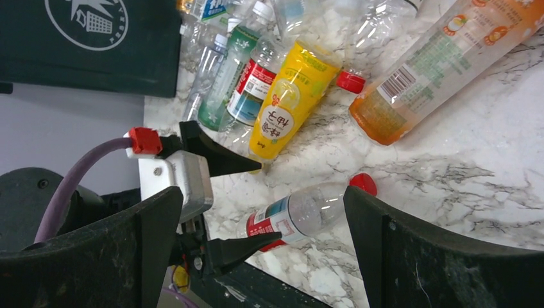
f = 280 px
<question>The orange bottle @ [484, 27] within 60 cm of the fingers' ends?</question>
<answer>yes</answer>
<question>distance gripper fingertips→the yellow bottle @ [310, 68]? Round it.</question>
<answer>Estimated at 23 cm.</answer>
